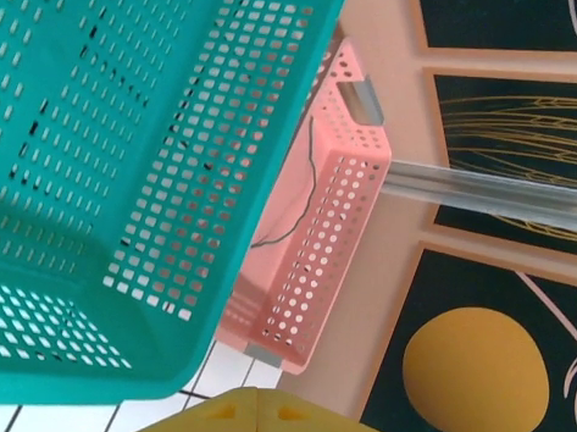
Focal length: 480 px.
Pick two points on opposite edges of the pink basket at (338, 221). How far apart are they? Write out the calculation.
Physical size: about 29.2 cm
Opposite edges: (258, 358), (368, 86)
Size in pixels = sqrt((368 - 258)^2 + (358 - 86)^2) = 293 px
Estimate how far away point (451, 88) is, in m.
0.565
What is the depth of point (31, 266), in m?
0.323
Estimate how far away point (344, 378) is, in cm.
70.3
